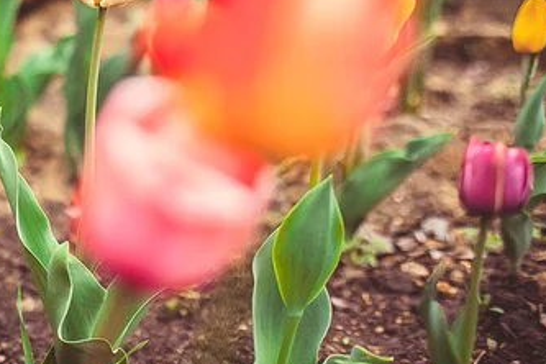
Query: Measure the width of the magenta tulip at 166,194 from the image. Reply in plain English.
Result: A gripper closing on the magenta tulip at 166,194 needs an opening of about 2.3 in.
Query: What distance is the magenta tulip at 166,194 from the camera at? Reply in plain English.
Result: The magenta tulip at 166,194 has a depth from the camera of 17.3 in.
